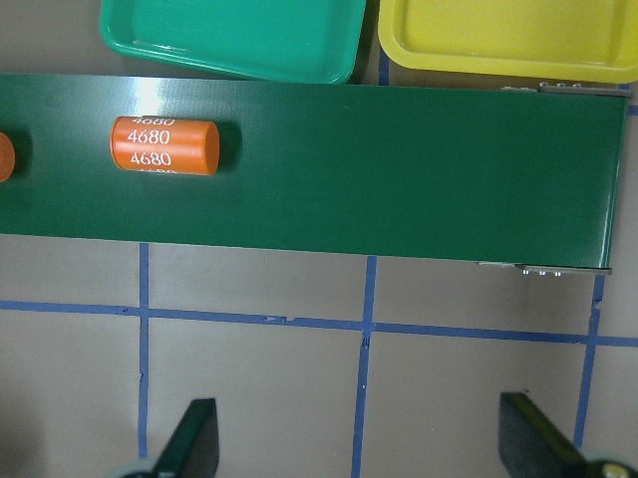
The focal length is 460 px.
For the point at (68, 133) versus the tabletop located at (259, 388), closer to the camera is the point at (68, 133).
